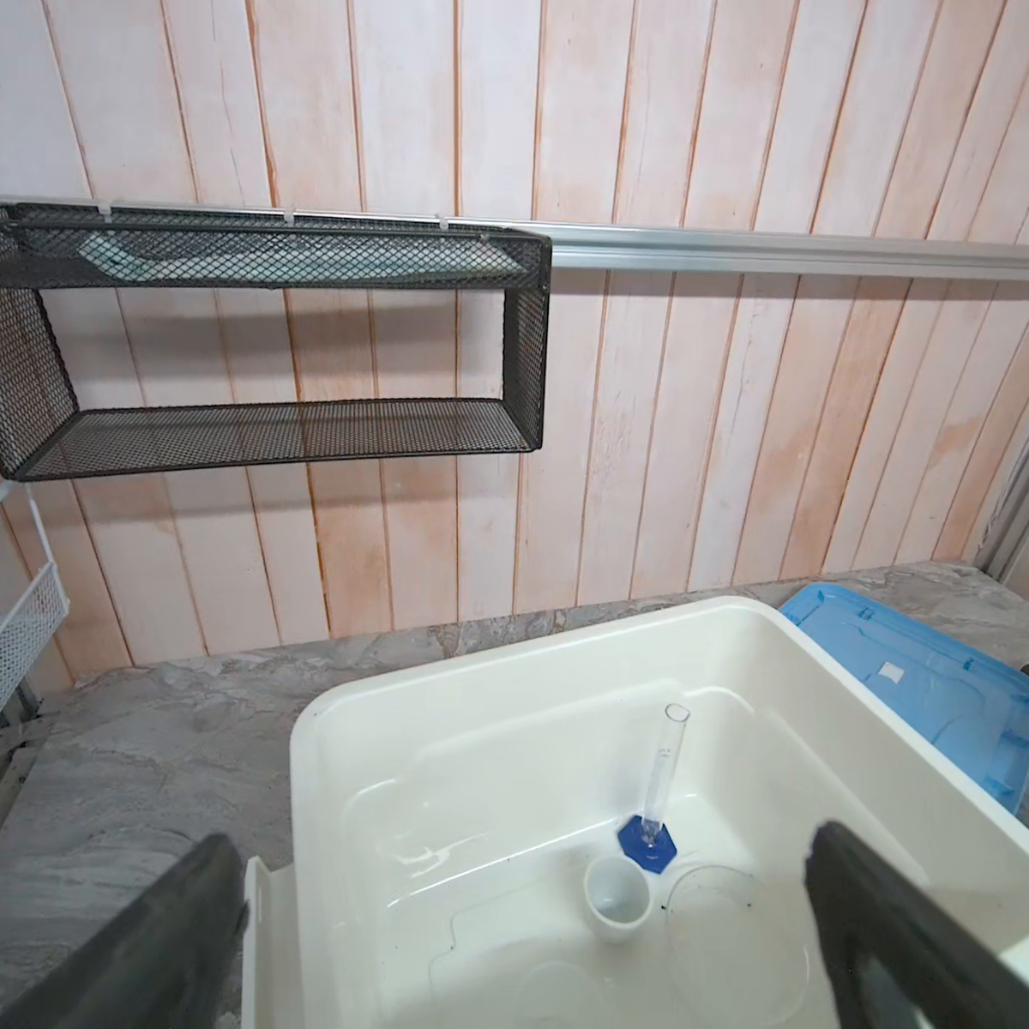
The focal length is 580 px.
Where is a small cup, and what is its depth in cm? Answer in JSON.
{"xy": [616, 884], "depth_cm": 39.2}
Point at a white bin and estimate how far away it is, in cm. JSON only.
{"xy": [467, 766], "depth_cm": 38.0}
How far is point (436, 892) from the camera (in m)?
0.40
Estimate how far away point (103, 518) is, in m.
0.51
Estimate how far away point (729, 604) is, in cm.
41.3
